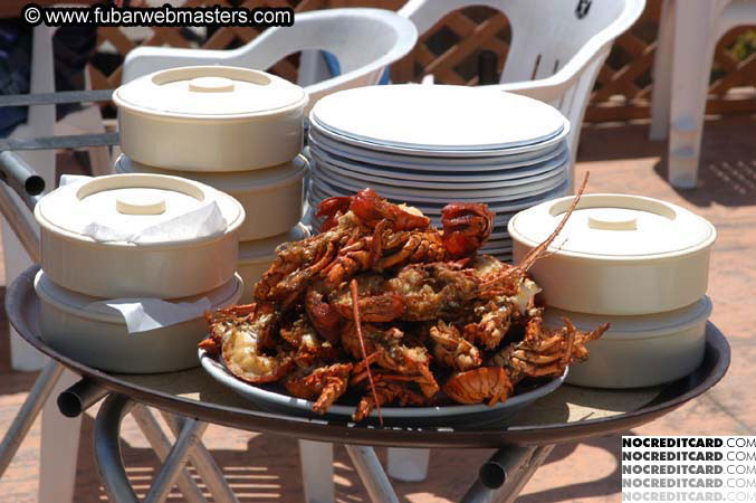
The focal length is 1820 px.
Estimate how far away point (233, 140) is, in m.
1.964
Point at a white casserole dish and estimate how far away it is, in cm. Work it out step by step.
Position in the image: (140, 237)
Endpoints: (41, 235), (236, 237)
Apparent span = sqrt((236 - 41)^2 + (237 - 235)^2) = 195 px
Actual span ≈ 19.2 cm
Distance from the camera = focal length * actual span / apparent span = 1820 * 19.2 / 195 = 179.2 cm
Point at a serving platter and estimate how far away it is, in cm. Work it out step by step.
Position in the image: (519, 428)
Endpoints: (11, 322), (715, 383)
Apparent span = sqrt((715 - 11)^2 + (383 - 322)^2) = 707 px
Actual span ≈ 67.7 cm
Distance from the camera = focal length * actual span / apparent span = 1820 * 67.7 / 707 = 174.3 cm
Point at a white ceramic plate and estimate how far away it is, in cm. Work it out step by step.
Position in the image: (389, 414)
Endpoints: (201, 363), (553, 390)
Apparent span = sqrt((553 - 201)^2 + (390 - 363)^2) = 353 px
Actual span ≈ 32.9 cm
Distance from the camera = focal length * actual span / apparent span = 1820 * 32.9 / 353 = 169.6 cm
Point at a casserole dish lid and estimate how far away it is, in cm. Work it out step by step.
Position in the image: (614, 227)
Endpoints: (509, 222), (715, 231)
Apparent span = sqrt((715 - 509)^2 + (231 - 222)^2) = 206 px
Actual span ≈ 20.6 cm
Distance from the camera = focal length * actual span / apparent span = 1820 * 20.6 / 206 = 182.0 cm
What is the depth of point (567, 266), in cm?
176.9
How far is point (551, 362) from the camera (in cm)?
171.0
